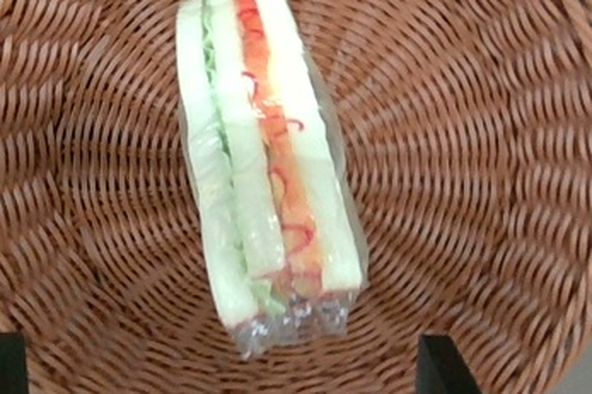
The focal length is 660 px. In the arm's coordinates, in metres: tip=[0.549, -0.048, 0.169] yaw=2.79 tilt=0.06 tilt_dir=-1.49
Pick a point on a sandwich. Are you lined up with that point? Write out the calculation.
Sandwich: pixel (270, 161)
Going straight down, the gripper lands at: (238, 292)
Offset right in the image ≈ 0.010 m
Offset up in the image ≈ 0.037 m
Image right, in the arm's axes = (cos(yaw), sin(yaw)) = (cos(2.79), sin(2.79)) = (-0.939, 0.344)
Image up, in the arm's axes = (-sin(yaw), cos(yaw)) = (-0.344, -0.939)
Move = offset right × image right + offset up × image up = 0.010 × (-0.939, 0.344) + 0.037 × (-0.344, -0.939) = (-0.022, -0.031) m
New position = tip + move = (0.549, -0.048) + (-0.022, -0.031) = (0.527, -0.079) m
Length of the move = √((-0.022)² + (-0.031)²) = 0.038 m
Lined up (within 0.02 m)? 0.038 ≥ 0.02, so no
